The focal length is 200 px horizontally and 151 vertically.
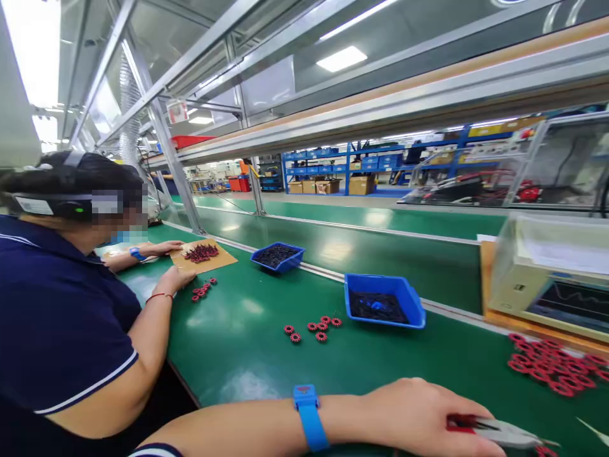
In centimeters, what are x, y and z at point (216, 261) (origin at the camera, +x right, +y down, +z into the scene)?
(-30.5, 15.3, 64.6)

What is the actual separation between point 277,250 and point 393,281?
0.318 metres

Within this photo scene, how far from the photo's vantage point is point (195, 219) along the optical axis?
2.957 ft

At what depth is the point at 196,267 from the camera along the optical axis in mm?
609

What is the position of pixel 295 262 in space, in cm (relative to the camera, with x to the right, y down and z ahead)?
(-3.0, 14.0, 62.1)

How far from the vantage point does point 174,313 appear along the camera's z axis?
40.8 cm

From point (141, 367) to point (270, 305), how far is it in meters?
0.248

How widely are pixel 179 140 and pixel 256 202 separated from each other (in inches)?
23.14

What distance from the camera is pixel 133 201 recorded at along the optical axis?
0.355m

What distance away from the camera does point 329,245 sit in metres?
1.559

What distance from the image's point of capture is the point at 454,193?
1.946m

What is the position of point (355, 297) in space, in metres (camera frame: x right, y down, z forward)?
(0.112, 0.206, 0.472)

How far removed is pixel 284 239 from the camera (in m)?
1.429

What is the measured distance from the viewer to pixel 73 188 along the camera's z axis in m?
0.241

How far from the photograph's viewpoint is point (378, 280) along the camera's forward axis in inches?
17.92
